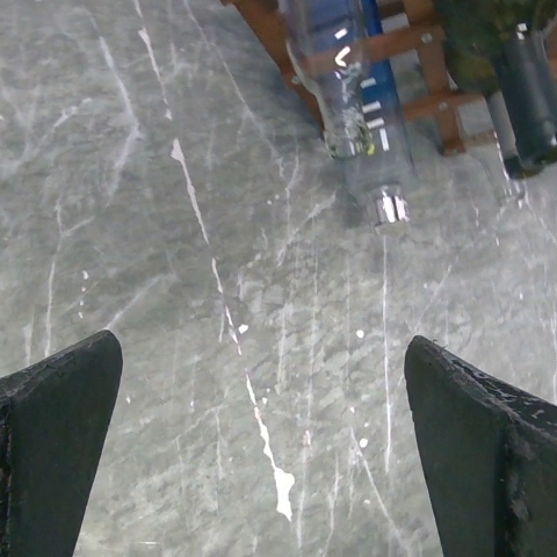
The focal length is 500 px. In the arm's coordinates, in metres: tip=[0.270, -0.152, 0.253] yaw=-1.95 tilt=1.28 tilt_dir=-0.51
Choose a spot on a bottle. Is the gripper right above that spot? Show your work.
Bottle: pixel (325, 26)
Where the gripper would land: (135, 416)
Gap right in the image ≈ 0.079 m
Gap up in the image ≈ 0.258 m
Image right, in the arm's axes = (cos(yaw), sin(yaw)) = (cos(-1.95), sin(-1.95)) = (-0.370, -0.929)
Image up, in the arm's axes = (-sin(yaw), cos(yaw)) = (0.929, -0.370)
Move = gap right · image right + gap up · image up = 0.079 · (-0.370, -0.929) + 0.258 · (0.929, -0.370) = (0.210, -0.169) m
Target = tip + move = (0.270, -0.152) + (0.210, -0.169) = (0.480, -0.321) m
Length of the move = √(0.210² + (-0.169)²) = 0.270 m
Lined up (within 0.02 m)? 0.270 ≥ 0.02, so no
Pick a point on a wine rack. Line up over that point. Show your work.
Wine rack: pixel (418, 37)
Where the gripper would land: (135, 416)
Gap right in the image ≈ 0.152 m
Gap up in the image ≈ 0.269 m
Image right, in the arm's axes = (cos(yaw), sin(yaw)) = (cos(-1.95), sin(-1.95)) = (-0.370, -0.929)
Image up, in the arm's axes = (-sin(yaw), cos(yaw)) = (0.929, -0.370)
Move = gap right · image right + gap up · image up = 0.152 · (-0.370, -0.929) + 0.269 · (0.929, -0.370) = (0.194, -0.241) m
Target = tip + move = (0.270, -0.152) + (0.194, -0.241) = (0.464, -0.393) m
Length of the move = √(0.194² + (-0.241)²) = 0.309 m
Lined up already (within 0.02 m)? 0.309 ≥ 0.02, so no
